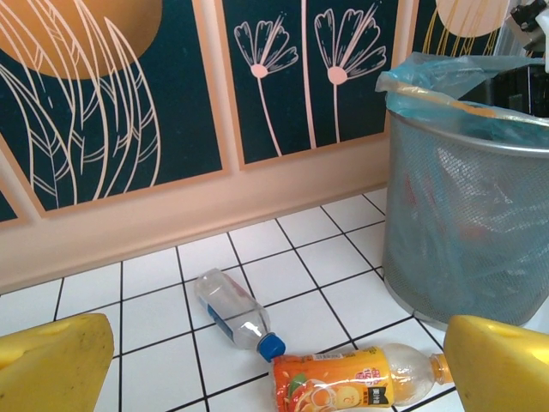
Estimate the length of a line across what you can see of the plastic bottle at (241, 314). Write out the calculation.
True span ~ 5.8 cm
Opposite edges: (224, 332), (255, 301)
Span in pixels = sqrt((255 - 224)**2 + (332 - 301)**2) = 44 px
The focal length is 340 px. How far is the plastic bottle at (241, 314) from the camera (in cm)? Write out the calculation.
Distance from the camera = focal length * true span / span in pixels = 340 * 5.8 / 44 = 44.8 cm
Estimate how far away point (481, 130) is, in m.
0.296
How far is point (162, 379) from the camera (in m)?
0.430
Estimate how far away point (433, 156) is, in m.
0.330
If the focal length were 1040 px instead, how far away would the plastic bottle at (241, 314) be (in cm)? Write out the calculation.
Distance from the camera = focal length * true span / span in pixels = 1040 * 5.8 / 44 = 137.1 cm
